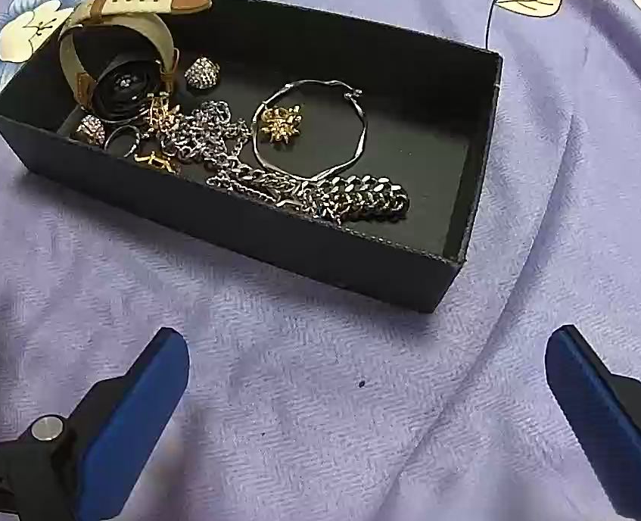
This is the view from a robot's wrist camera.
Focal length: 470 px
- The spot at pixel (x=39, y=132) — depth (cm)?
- 14.5 cm
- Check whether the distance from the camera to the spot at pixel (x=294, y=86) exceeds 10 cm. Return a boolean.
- true
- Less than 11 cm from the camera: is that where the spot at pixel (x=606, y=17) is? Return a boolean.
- false
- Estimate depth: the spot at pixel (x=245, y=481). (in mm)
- 137 mm
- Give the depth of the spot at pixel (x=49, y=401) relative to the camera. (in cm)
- 14.7 cm
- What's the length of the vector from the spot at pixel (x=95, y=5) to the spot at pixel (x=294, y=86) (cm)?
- 9.6 cm
